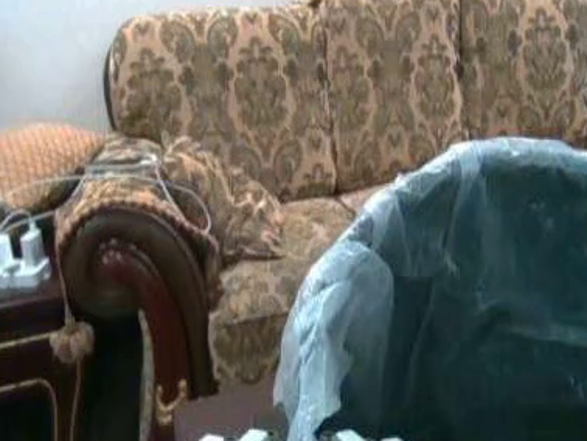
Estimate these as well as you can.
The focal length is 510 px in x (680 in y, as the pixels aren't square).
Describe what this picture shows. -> A patterned sofa with a carved dark wood arm stands against a pale wall, with a dark rounded object covered in clear plastic in front of it and a white power adapter with cables on the left.
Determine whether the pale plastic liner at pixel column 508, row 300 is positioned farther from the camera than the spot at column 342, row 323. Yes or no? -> yes
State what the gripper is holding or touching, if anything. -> Nothing that can be seen.
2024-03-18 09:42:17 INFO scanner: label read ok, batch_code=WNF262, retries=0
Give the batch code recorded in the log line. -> WNF262
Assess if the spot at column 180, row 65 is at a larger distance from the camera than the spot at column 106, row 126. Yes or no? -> no
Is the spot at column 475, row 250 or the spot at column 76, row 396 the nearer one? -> spot at column 475, row 250
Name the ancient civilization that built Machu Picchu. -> Machu Picchu was built by the Inca.
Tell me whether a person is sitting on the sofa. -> No, nobody is.
